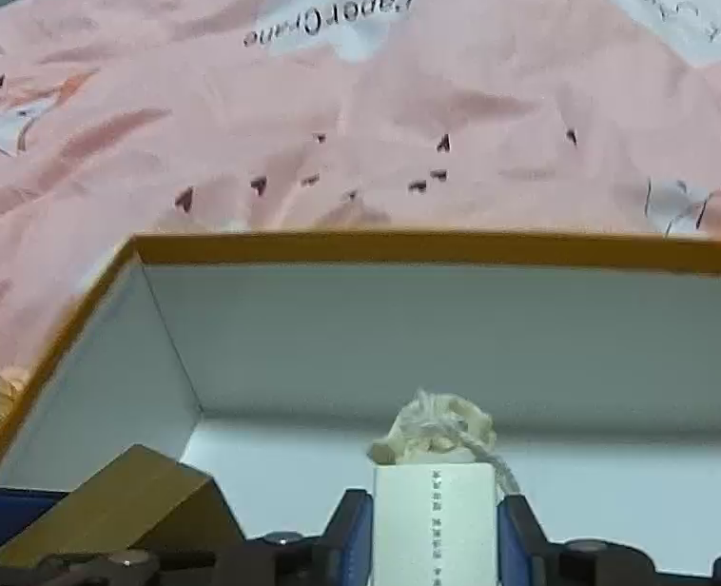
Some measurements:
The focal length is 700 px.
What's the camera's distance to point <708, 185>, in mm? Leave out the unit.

427

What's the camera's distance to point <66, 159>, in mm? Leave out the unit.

496

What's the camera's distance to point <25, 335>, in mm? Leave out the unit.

385

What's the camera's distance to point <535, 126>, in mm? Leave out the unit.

471

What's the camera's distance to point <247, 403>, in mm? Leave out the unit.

362

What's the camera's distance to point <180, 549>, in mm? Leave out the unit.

170

